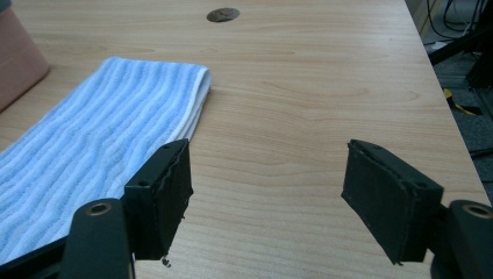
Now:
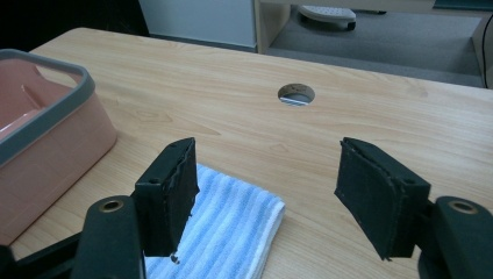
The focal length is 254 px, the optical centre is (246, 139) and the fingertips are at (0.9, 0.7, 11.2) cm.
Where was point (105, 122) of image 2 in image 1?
[32, 46]
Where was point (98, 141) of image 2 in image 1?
[27, 64]
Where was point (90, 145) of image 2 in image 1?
[18, 67]
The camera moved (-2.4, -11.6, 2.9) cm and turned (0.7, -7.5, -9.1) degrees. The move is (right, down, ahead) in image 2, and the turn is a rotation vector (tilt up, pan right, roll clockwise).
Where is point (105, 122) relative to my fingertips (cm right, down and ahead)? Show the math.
Same point in image 1: (32, 46)
Lens distortion: small
Corrected for the turn = (32, 46) rotated by (-0.7, 7.5, 9.1) degrees = (99, 30)
Shift in y = 30 - 122 = -92 px
Pixels from centre = 30 - 139 = -109 px
Depth = (focal length * move down - pixels from centre * move ahead) / shift = (254 * (-11.6) - (-109) * 2.9) / (-92) = (-2946.4 - (-316.1)) / (-92) = -2630.3 / (-92) = 28.6 cm
Right of the camera = (x - centre x) * depth / focal length = (105 - 246) * 28.6 / 254 = -15.9 cm
Down from the camera = (y - centre y) * depth / focal length = (122 - 139) * 28.6 / 254 = -1.9 cm
Offset = (right, down, depth) - fingertips = (-15.9, -1.9, 28.6) - (0.9, 0.7, 11.2) = (-16.8, -2.6, 17.4) cm
Would the fingertips close on that exact spot? no
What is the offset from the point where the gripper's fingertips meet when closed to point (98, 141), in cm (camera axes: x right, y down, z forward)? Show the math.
Same point in image 1: (27, 64)
Lens distortion: small
Corrected for the turn = (27, 64) rotated by (-0.7, 7.5, 9.1) degrees = (92, 46)
Shift in y = 46 - 141 = -95 px
Pixels from centre = 46 - 139 = -93 px
Depth = (focal length * move down - pixels from centre * move ahead) / shift = (254 * (-11.6) - (-93) * 2.9) / (-95) = (-2946.4 - (-269.7)) / (-95) = -2676.7 / (-95) = 28.2 cm
Right of the camera: about -16.6 cm
Down from the camera: about 0.2 cm
Offset = (right, down, depth) - fingertips = (-16.6, 0.2, 28.2) - (0.9, 0.7, 11.2) = (-17.5, -0.5, 17.0) cm
Would the fingertips close on that exact spot? no
